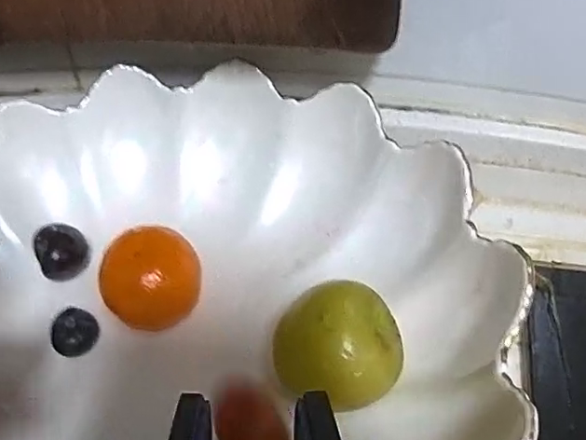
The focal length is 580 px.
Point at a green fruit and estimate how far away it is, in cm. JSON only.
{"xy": [338, 343], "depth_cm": 18.9}
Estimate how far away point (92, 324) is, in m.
0.243
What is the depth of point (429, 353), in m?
0.206
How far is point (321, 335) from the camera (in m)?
0.192
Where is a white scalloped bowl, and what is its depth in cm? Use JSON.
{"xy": [287, 196], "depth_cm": 28.2}
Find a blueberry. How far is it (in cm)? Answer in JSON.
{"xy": [59, 246], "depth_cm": 26.3}
